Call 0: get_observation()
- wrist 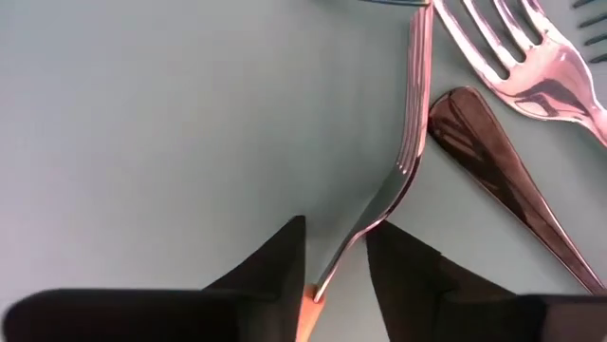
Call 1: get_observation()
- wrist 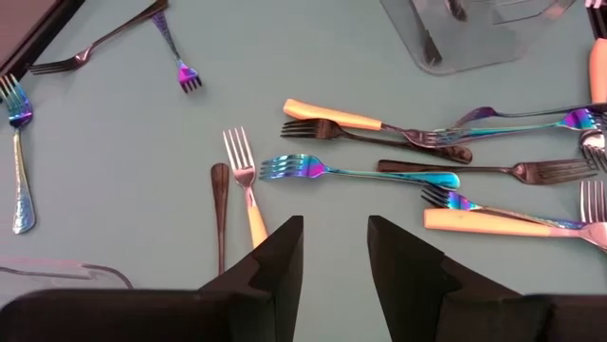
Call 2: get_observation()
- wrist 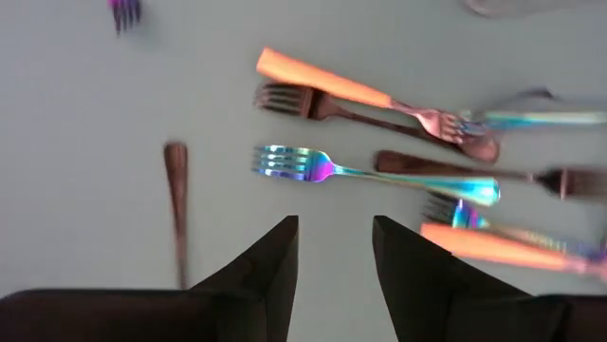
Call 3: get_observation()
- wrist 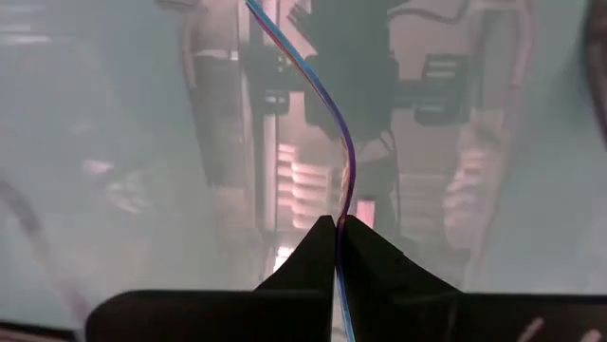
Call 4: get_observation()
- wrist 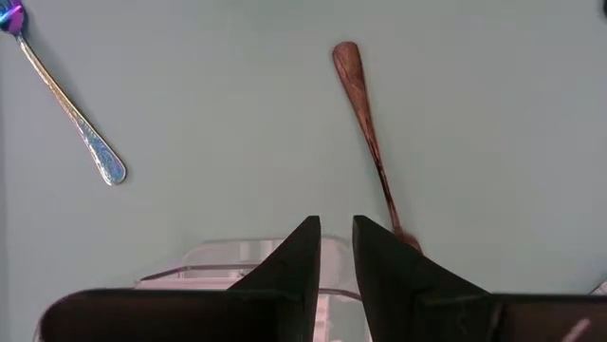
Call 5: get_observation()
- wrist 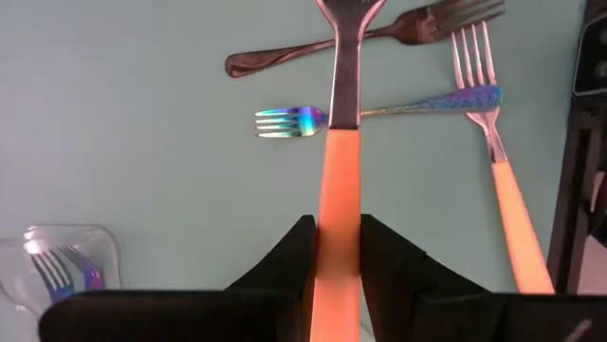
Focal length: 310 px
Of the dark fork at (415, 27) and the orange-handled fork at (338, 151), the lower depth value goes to the orange-handled fork.
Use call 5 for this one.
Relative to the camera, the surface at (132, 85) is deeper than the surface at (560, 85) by 10 centimeters.
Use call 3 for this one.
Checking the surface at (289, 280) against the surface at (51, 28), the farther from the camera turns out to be the surface at (51, 28).
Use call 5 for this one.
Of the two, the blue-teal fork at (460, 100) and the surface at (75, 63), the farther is the surface at (75, 63).
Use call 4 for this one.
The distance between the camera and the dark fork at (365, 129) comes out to 22 centimeters.
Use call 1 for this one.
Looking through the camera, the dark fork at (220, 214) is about 30 centimeters away.
